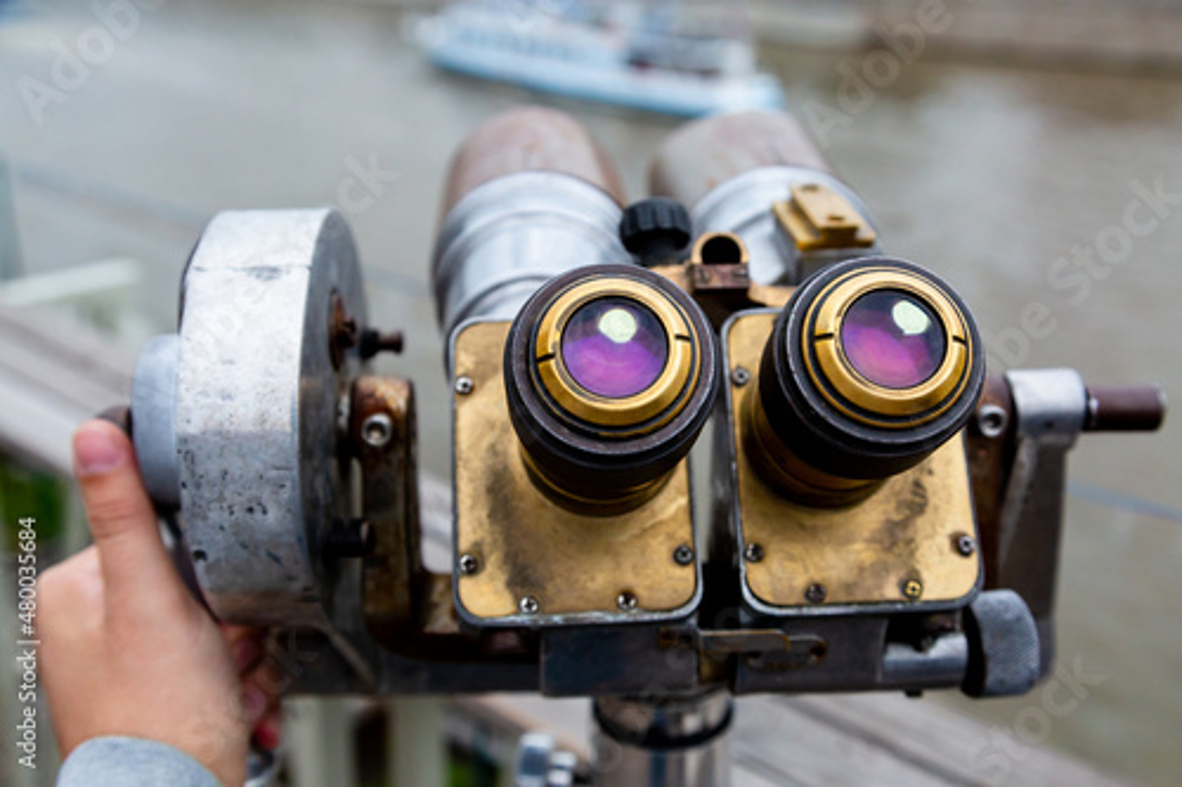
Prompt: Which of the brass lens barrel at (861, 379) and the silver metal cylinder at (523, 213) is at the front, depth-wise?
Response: That would be the brass lens barrel.

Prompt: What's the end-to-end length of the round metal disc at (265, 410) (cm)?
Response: About 10.7 centimetres.

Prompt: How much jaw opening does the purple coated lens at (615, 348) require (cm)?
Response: roughly 2.5 centimetres

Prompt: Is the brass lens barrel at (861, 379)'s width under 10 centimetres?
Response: yes

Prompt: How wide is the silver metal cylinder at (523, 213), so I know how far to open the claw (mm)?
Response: I'd put it at 63 millimetres.

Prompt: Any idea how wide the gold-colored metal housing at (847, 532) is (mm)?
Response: Around 61 millimetres, I'd say.

